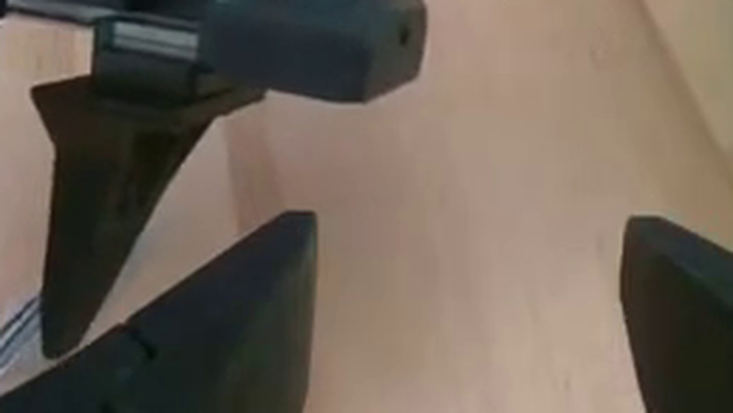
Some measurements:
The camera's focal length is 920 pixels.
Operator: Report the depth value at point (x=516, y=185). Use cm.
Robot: About 26.0 cm.
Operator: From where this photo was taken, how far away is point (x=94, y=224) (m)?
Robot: Somewhere near 0.209 m.
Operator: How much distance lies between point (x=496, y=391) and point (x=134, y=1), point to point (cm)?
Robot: Roughly 12.9 cm in a straight line.
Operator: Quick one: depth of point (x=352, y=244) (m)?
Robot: It's about 0.261 m away.
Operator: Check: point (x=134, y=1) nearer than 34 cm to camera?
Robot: Yes
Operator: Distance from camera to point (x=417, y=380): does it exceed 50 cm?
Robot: No
